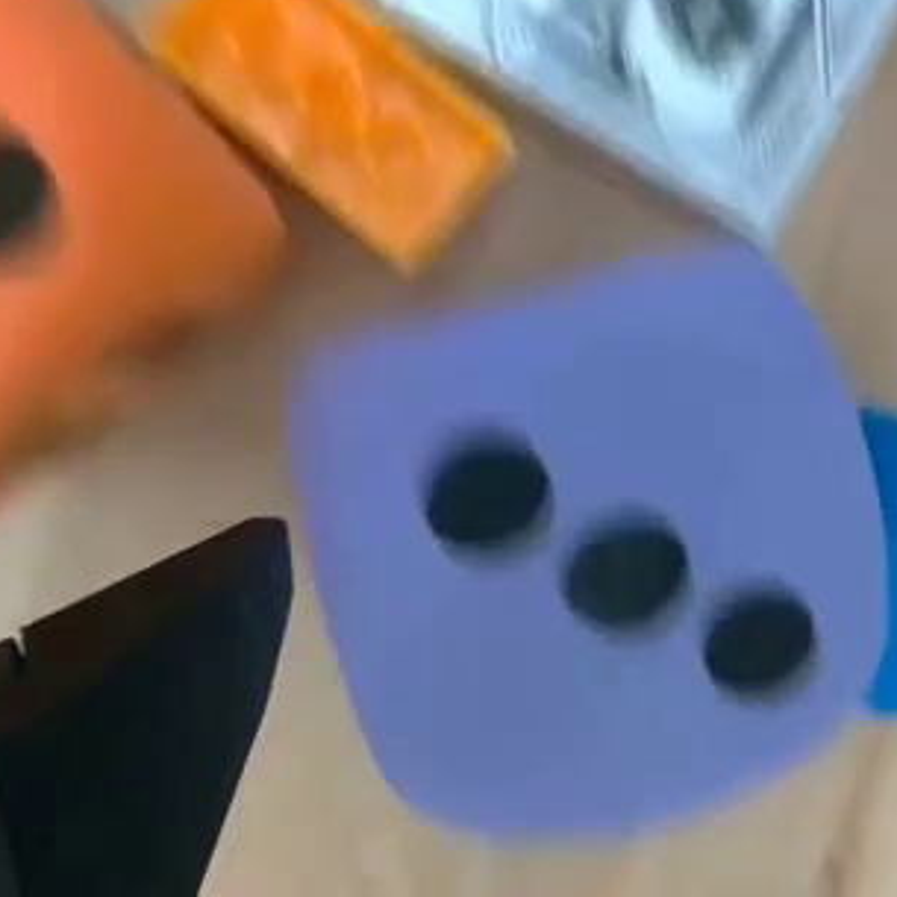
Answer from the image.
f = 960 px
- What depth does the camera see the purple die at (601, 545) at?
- 126 mm
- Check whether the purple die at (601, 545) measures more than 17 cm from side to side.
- no
